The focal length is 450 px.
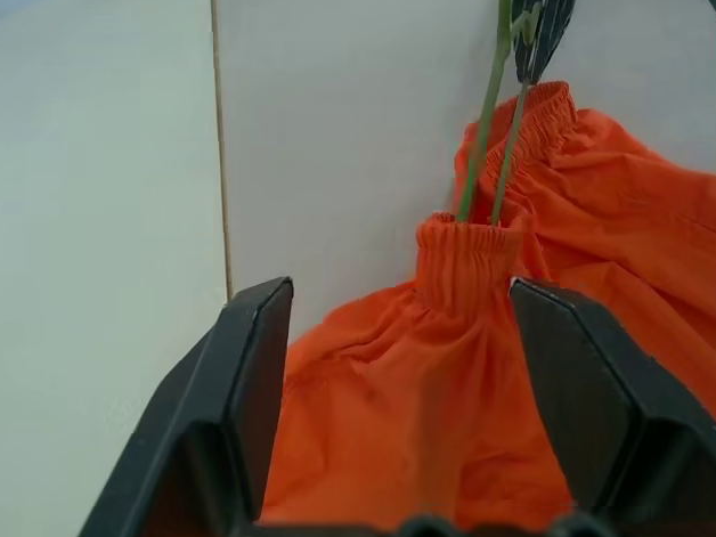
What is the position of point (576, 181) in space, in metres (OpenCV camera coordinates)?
(0.122, -0.049, 0.249)

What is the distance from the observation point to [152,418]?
0.062 metres

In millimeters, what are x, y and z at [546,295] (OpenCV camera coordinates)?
(37, 5, 88)

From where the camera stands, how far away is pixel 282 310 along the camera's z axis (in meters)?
0.089

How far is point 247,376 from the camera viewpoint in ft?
0.216

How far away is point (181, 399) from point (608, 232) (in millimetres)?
242

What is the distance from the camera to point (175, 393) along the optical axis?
0.211 ft

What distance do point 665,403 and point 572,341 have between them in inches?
0.68

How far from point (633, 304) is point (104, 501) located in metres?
0.243

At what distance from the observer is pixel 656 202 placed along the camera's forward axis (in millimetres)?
237

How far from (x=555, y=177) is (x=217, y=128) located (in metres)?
0.305

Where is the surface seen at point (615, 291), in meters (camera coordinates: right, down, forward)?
(0.134, 0.012, 0.232)

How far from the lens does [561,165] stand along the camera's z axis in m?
0.254

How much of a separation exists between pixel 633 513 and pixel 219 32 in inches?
20.66

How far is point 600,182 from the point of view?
0.247m

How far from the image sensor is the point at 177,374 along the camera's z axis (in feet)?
0.220

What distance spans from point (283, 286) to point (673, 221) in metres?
0.229

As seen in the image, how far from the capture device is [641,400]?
0.061m
